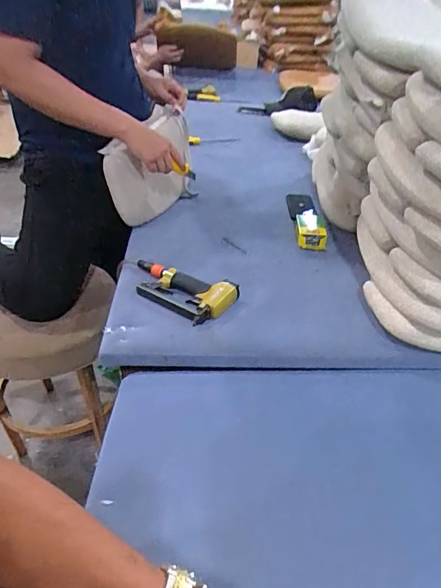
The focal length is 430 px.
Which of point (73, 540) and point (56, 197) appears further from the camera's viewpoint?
point (56, 197)

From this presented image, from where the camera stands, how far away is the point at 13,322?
47.37 inches

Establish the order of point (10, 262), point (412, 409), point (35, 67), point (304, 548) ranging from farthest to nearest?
point (10, 262)
point (35, 67)
point (412, 409)
point (304, 548)

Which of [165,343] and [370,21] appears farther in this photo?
[370,21]

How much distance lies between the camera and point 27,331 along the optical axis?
117.5cm

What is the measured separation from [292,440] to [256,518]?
0.160 metres

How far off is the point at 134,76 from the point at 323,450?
1121 mm

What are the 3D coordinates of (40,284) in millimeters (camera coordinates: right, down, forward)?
(-646, -29, 1573)

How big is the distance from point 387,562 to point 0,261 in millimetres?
1479

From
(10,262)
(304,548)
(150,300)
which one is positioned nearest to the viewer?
(304,548)

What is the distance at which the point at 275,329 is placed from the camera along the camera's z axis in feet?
3.020

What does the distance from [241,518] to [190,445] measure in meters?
0.165

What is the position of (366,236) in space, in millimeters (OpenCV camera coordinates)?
(352, -136, 1029)

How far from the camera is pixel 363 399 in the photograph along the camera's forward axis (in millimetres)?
799

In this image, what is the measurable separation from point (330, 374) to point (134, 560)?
62.1cm

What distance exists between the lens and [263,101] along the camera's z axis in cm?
229.8

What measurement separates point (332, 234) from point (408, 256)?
0.387 meters

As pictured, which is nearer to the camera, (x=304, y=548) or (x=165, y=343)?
(x=304, y=548)

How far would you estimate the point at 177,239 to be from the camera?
129.8 cm

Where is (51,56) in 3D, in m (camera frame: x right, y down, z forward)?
(-0.416, -0.582, 1.144)

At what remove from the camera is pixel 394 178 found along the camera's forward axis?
85.0 centimetres

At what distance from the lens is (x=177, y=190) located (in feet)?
4.170

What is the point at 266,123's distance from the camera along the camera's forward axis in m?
1.957
